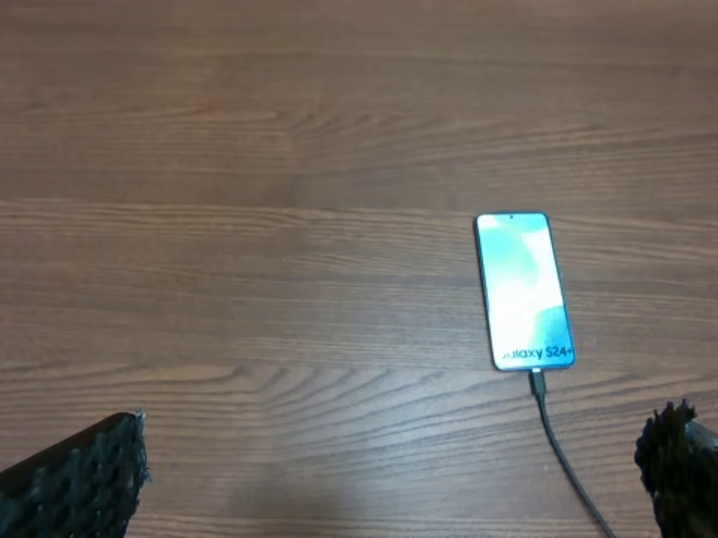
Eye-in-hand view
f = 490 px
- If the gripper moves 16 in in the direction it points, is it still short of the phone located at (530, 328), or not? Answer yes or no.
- no
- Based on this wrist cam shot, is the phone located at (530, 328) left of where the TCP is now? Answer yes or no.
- no
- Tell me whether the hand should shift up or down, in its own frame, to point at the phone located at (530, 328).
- down
